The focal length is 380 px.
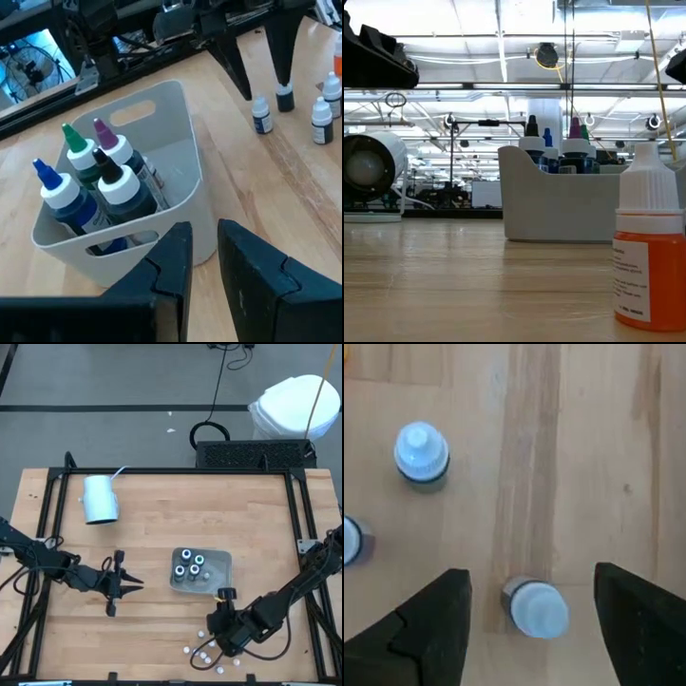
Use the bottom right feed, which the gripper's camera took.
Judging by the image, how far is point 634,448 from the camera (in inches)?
6.60

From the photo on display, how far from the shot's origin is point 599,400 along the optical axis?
0.547ft

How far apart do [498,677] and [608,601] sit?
0.07 metres

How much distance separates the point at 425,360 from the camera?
0.16 meters

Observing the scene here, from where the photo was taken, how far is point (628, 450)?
167mm

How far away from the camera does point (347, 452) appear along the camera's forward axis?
14.8 cm

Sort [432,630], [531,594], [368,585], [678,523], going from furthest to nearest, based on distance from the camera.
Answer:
[678,523] > [368,585] > [531,594] > [432,630]

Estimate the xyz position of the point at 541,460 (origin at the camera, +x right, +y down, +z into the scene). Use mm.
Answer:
(11, -23, 160)

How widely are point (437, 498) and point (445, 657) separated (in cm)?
8.6

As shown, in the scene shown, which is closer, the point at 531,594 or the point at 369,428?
the point at 531,594

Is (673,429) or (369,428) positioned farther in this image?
(673,429)

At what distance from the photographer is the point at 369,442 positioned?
14.9 cm

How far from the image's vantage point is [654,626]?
7.6cm

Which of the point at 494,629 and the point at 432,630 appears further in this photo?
the point at 494,629

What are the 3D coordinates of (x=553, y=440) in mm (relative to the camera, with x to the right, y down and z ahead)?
(16, -31, 162)

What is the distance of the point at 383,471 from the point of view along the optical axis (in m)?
0.15

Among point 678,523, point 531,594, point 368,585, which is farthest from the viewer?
point 678,523

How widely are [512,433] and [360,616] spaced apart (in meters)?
0.09

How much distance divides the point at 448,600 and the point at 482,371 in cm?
11.2

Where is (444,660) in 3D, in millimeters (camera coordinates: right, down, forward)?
(-14, 28, 74)

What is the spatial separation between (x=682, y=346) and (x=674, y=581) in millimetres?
105

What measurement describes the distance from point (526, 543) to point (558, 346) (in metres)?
0.09

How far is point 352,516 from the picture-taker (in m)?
0.15
